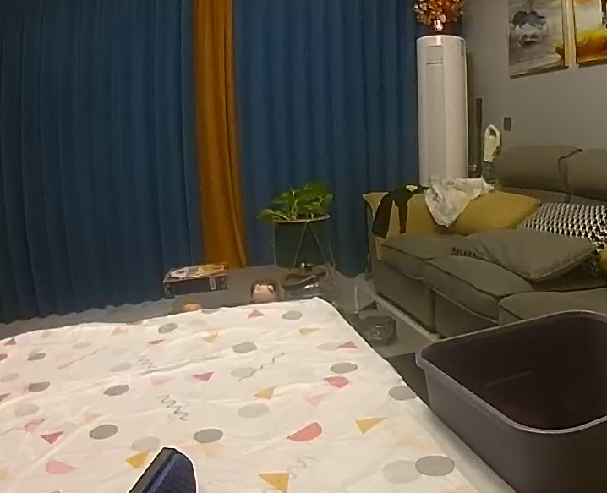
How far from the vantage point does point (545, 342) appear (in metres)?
0.53

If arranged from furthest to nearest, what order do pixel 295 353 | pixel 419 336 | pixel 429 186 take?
pixel 429 186 → pixel 419 336 → pixel 295 353

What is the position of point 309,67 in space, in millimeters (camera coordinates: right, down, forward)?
(7, -1251, 3520)

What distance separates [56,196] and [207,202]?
1056 millimetres

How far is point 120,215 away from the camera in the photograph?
11.013ft

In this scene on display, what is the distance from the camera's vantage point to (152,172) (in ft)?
11.08

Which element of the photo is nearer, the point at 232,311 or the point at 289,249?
the point at 232,311

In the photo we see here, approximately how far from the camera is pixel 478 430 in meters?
0.38

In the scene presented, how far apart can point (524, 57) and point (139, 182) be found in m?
2.60

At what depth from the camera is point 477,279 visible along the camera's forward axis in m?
1.95

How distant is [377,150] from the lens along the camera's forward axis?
12.123 ft

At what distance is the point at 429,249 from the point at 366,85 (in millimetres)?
1622

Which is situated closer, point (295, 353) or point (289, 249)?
point (295, 353)

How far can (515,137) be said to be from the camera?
318.8 centimetres

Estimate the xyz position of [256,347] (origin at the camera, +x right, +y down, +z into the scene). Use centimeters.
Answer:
(-6.5, 13.3, 69.7)

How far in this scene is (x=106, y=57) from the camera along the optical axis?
126.05 inches

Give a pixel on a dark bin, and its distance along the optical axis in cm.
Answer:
[568, 401], 53.4 cm

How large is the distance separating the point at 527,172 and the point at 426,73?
3.767 ft
